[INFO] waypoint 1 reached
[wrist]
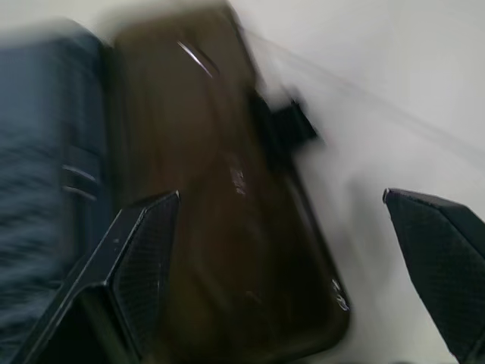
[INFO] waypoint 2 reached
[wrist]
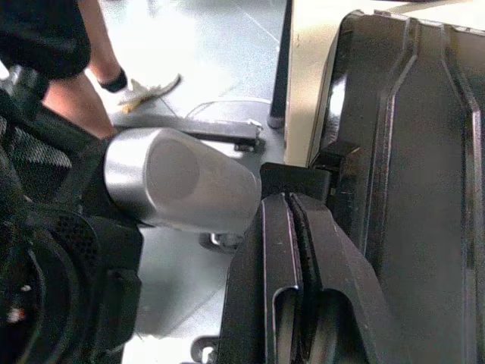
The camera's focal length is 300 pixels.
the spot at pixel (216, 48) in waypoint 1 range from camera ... 18.7 centimetres
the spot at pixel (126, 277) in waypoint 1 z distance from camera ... 6.1 centimetres
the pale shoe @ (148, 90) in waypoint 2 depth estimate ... 107.5 centimetres
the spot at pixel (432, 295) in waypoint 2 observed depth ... 11.3 centimetres
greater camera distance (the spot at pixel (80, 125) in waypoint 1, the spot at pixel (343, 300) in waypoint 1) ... the spot at pixel (80, 125) in waypoint 1
